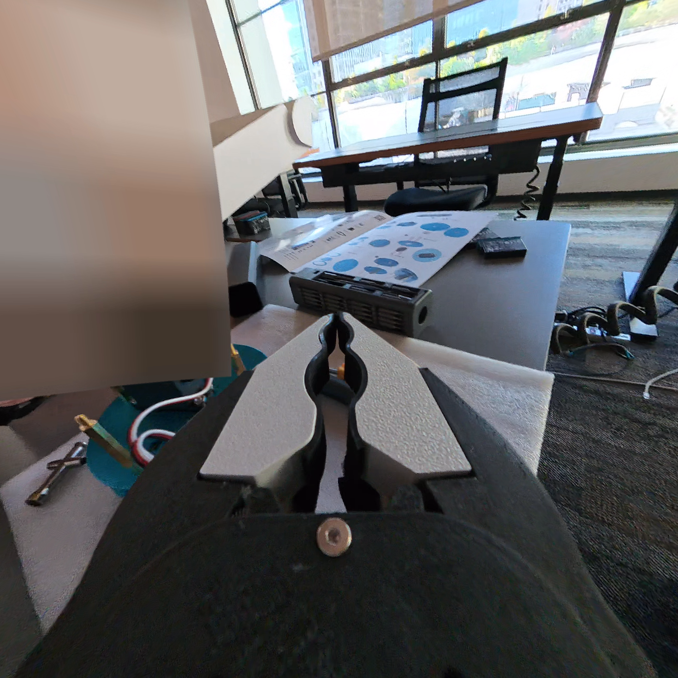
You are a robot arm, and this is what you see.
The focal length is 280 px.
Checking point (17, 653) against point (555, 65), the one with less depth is point (17, 653).
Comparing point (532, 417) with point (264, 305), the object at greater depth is point (264, 305).
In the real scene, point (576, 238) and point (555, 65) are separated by 153.8cm, point to point.
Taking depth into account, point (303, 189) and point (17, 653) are 266.5cm apart.
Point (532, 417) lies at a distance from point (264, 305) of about 31.7cm.
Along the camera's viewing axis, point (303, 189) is 239.4cm out.
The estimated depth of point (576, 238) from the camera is 190.8cm.
